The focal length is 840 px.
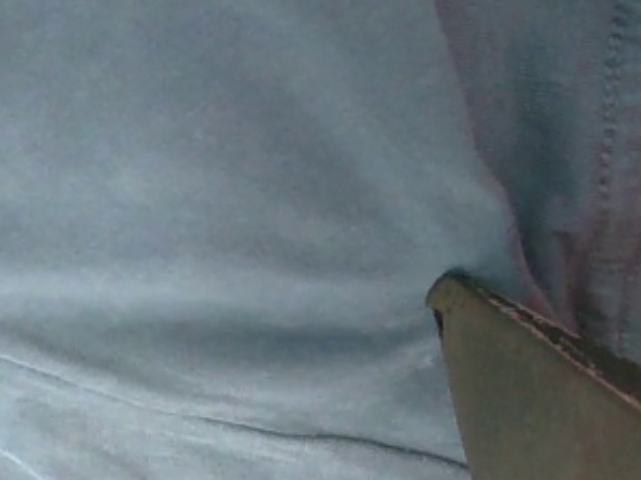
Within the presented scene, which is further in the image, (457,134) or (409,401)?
(409,401)

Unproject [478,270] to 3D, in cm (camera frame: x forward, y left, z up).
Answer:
(14.6, -2.6, -0.5)

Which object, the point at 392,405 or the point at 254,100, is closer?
the point at 254,100

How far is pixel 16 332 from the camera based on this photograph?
17.3 cm

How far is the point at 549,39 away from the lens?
12.8 centimetres

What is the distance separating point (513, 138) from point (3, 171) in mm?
90

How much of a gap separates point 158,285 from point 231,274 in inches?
0.59

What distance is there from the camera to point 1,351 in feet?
0.583

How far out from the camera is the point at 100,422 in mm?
188

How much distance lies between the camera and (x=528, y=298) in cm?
14.5

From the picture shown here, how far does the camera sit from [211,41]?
13.3 cm

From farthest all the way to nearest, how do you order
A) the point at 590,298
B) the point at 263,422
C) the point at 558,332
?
the point at 263,422 → the point at 590,298 → the point at 558,332

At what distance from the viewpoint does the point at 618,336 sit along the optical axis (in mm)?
147

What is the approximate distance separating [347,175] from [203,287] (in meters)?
0.037

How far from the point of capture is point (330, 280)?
0.504 feet

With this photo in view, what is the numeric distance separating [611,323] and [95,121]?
0.093 m

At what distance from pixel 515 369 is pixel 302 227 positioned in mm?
45

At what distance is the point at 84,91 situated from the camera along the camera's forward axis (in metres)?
0.140

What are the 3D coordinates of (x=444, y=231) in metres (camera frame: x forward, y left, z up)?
(0.144, -0.020, 0.002)

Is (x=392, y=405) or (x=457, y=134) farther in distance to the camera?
(x=392, y=405)

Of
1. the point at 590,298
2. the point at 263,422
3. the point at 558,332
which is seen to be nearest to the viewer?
the point at 558,332

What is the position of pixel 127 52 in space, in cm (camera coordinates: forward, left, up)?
(13.6, 3.2, 3.1)
